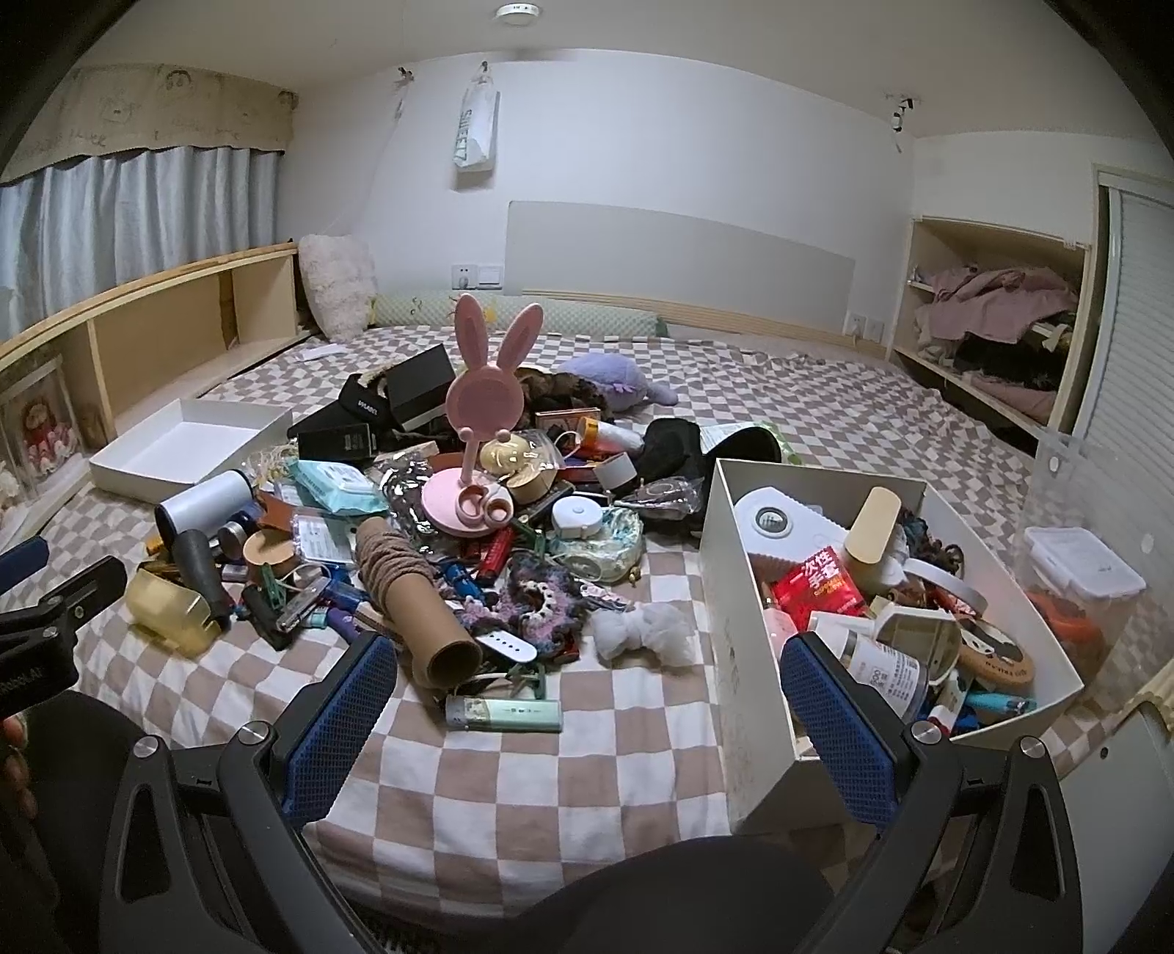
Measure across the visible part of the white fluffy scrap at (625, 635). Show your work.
Actual size ≈ 8.0 cm
Endpoints: (587, 635), (693, 635)
Size in pixels = 693 - 587 = 106 px
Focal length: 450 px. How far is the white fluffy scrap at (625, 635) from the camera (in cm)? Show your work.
Depth = focal length * actual size / size in pixels = 450 * 8.0 / 106 = 34.0 cm
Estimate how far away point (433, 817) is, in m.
0.212
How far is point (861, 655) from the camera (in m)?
0.199
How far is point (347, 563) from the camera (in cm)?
39.6
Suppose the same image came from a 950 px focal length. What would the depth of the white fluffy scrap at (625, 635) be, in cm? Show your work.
Depth = focal length * actual size / size in pixels = 950 * 8.0 / 106 = 71.7 cm
